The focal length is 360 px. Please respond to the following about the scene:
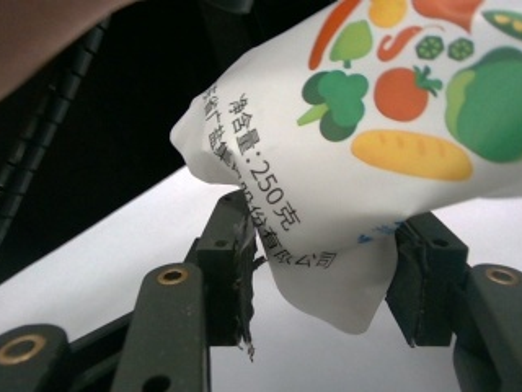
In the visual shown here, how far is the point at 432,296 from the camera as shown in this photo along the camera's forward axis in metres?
0.073

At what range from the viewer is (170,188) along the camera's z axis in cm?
42.0

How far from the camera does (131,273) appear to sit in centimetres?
28.8

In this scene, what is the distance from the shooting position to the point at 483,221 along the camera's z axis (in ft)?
0.638

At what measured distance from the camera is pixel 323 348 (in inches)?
6.51

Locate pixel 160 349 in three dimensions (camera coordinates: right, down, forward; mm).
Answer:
(-15, 23, 53)

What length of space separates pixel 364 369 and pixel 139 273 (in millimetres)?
194

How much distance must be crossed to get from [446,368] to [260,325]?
0.093 meters

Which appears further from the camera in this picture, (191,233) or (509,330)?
(191,233)

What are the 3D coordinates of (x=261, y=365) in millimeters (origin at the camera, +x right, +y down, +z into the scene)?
(1, 81, 171)

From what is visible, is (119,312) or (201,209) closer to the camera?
(119,312)

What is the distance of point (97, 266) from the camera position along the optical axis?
320 mm

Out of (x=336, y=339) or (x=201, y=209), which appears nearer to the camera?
(x=336, y=339)

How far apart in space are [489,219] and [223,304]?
18.1 centimetres

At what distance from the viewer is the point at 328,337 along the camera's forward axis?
16.9cm

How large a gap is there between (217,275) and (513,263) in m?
0.159

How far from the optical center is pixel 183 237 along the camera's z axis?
0.309 metres

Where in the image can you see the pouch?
(397, 123)
